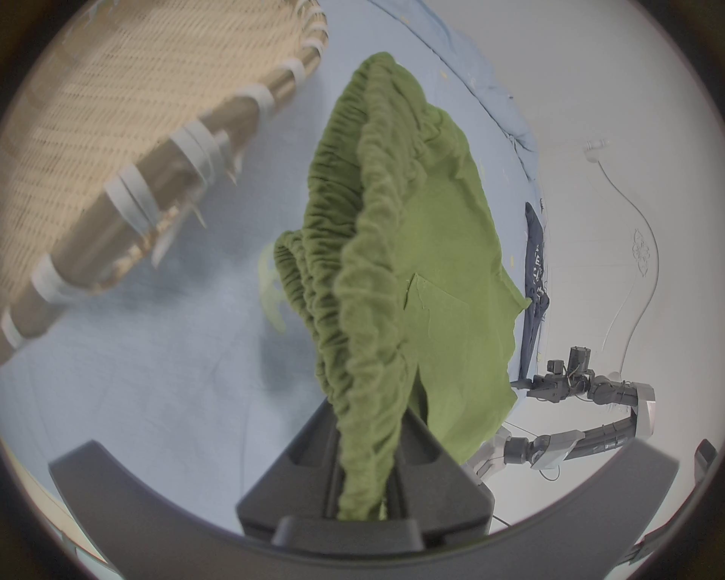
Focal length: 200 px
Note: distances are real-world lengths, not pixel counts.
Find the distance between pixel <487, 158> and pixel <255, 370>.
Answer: 0.544 m
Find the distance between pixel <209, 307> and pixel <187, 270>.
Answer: 0.025 m
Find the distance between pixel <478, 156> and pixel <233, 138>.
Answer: 0.419 m
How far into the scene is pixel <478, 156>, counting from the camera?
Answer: 0.309 m
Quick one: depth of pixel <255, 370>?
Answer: 0.111 m
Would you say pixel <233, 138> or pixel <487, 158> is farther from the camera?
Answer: Pixel <487, 158>
